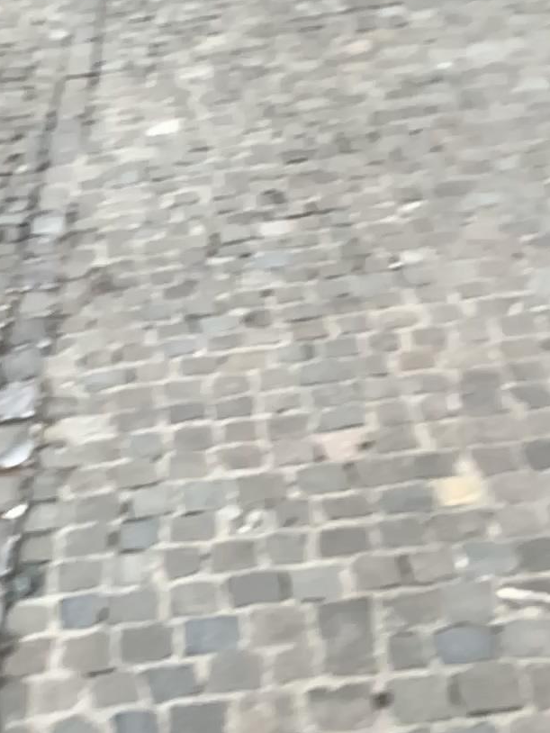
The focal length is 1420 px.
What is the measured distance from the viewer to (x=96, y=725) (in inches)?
87.3

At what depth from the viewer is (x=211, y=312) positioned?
134 inches

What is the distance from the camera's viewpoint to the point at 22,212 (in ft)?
13.3

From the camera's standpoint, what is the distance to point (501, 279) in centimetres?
337

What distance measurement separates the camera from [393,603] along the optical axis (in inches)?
94.7

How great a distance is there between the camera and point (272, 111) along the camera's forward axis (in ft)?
14.9

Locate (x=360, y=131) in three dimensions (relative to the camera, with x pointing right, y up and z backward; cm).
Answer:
(26, 71, -432)

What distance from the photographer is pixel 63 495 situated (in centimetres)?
279

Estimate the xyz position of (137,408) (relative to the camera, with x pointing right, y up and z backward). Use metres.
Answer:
(-0.30, -0.09, -3.06)

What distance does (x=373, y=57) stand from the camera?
194 inches

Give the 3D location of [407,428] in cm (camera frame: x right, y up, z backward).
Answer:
(26, -12, -287)

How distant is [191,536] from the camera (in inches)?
104
